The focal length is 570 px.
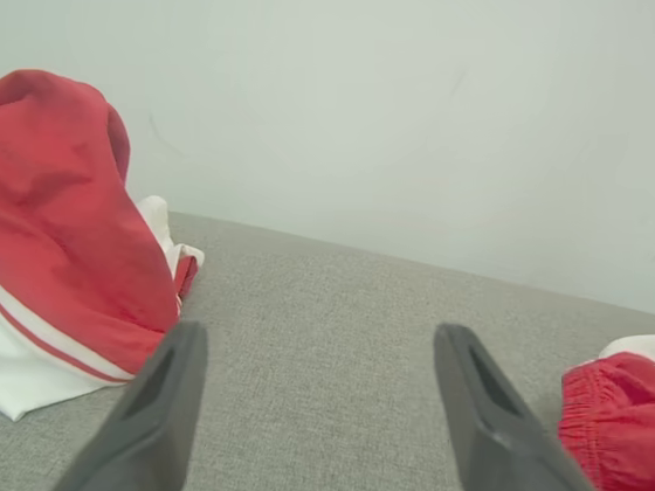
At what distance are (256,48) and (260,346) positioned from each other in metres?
0.41

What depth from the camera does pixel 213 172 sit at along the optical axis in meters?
0.68

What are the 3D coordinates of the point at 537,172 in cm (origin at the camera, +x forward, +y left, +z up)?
(63.6, -22.7, 7.8)

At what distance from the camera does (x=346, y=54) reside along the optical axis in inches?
24.51

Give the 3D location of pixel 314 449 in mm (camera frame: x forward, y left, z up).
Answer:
(258, 6, -96)

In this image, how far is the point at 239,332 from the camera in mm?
337

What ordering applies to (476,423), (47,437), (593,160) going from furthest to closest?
(593,160) > (47,437) > (476,423)

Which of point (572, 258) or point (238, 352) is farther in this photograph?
point (572, 258)

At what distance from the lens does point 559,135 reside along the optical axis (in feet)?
2.04

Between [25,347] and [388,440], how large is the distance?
18.0cm

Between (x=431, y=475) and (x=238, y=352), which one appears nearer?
(x=431, y=475)

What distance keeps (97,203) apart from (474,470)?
0.23 meters

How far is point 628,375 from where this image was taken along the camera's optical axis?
11.14 inches

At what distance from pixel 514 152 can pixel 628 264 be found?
0.617 ft

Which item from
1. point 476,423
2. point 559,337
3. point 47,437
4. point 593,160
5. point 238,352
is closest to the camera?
point 476,423

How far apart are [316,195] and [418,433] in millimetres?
430

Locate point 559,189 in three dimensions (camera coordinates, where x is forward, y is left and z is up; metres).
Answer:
(0.639, -0.253, 0.059)

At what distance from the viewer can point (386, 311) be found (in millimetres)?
386

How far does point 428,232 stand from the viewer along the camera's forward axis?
2.204 feet

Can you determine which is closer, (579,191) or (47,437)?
(47,437)

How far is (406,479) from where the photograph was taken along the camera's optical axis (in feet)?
0.82

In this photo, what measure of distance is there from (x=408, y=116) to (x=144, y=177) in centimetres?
31.8

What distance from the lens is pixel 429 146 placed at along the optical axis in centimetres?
64.0
